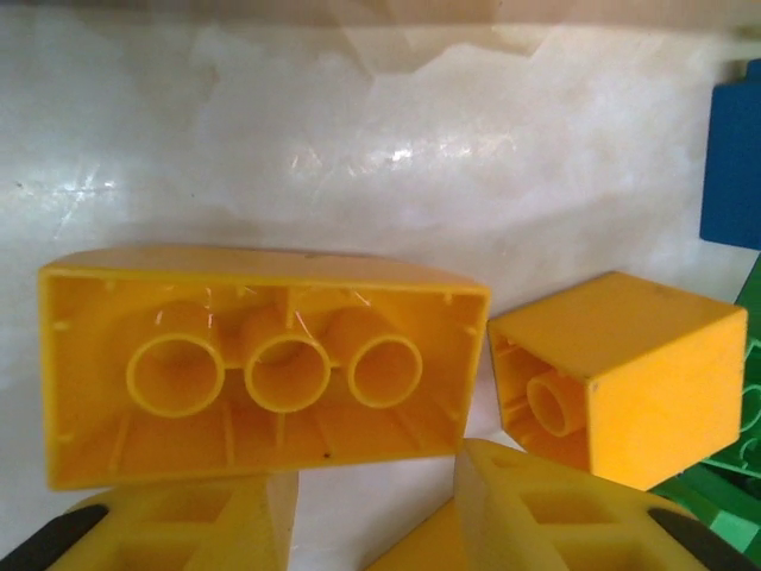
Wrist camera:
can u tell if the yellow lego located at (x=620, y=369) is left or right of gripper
Right
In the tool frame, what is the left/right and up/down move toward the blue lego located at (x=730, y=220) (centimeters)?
Right by 8.8 cm / up by 3.7 cm
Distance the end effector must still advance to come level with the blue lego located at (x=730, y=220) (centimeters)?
4.2 cm
